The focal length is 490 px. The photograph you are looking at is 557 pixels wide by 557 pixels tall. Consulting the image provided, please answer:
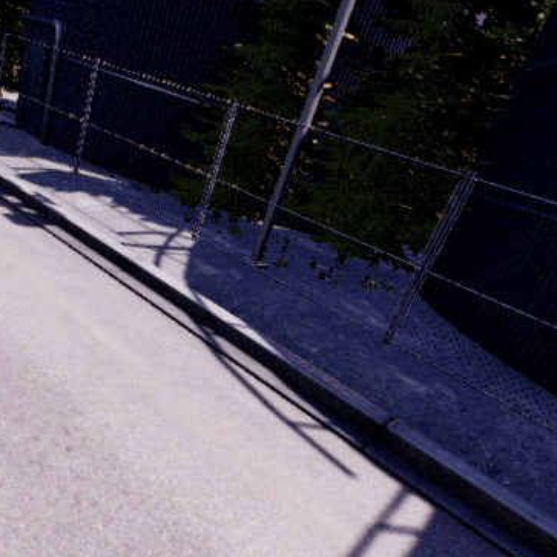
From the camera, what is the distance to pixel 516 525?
5129 millimetres

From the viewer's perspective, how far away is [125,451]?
13.3 feet

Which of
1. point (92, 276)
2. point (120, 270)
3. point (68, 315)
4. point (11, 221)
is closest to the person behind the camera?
point (68, 315)

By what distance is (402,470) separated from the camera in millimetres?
5453

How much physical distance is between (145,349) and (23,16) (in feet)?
59.8

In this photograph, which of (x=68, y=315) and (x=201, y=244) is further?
(x=201, y=244)

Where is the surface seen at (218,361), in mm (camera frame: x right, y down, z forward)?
(-829, 1139, 6494)

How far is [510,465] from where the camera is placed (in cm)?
680

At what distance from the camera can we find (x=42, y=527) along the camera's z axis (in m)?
2.99

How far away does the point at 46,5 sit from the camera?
18218 mm

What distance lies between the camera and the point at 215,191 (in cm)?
1524

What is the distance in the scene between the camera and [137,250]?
34.4 ft

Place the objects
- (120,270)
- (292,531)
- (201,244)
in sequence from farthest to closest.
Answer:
(201,244), (120,270), (292,531)

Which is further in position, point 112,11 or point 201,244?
point 112,11

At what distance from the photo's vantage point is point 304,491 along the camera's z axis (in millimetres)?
4518

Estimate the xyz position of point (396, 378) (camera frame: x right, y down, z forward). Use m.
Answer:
(1.82, 1.63, 8.01)

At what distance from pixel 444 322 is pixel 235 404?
861 centimetres

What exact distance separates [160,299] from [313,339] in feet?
8.97

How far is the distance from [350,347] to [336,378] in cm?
113

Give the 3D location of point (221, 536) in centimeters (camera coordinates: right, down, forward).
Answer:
(-44, 202, 357)

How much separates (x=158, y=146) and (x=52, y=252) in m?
9.66

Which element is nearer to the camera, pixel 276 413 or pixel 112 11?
pixel 276 413

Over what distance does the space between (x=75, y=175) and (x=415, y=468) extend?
12.9 metres
